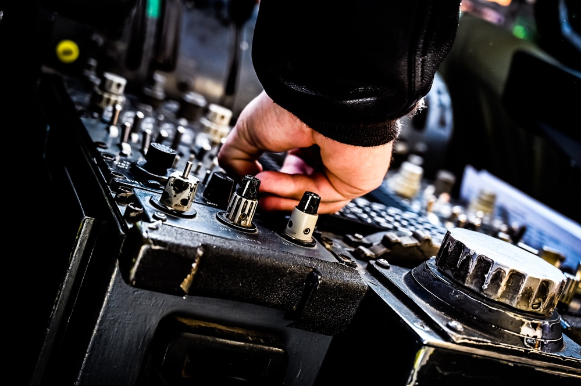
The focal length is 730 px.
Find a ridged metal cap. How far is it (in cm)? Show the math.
Location: (501, 271)
Endpoints: (440, 246), (560, 296)
Span in pixels = sqrt((560 - 440)**2 + (296 - 246)**2) = 130 px
Physical span ~ 6.5 cm
Distance from the camera = focal length * physical span / span in pixels = 730 * 6.5 / 130 = 36.5 cm
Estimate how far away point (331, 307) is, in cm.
35.8
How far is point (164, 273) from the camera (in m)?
0.326
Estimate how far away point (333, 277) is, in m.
0.355
